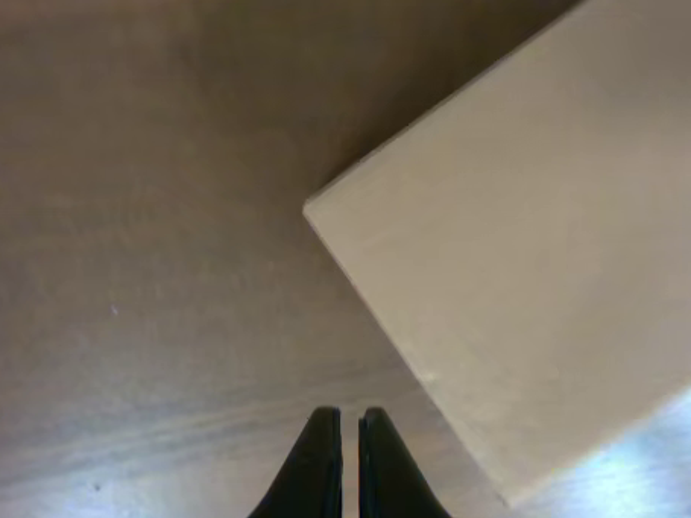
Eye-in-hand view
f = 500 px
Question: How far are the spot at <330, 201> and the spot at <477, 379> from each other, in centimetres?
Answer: 8.9 centimetres

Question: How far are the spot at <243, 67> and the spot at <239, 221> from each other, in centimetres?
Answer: 8.6 centimetres

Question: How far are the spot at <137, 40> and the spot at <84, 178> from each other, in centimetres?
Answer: 8.3 centimetres

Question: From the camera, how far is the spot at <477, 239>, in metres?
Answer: 0.194 metres

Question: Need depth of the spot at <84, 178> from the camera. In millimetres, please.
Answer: 285 millimetres

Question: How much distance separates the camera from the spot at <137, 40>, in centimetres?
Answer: 27.2 centimetres

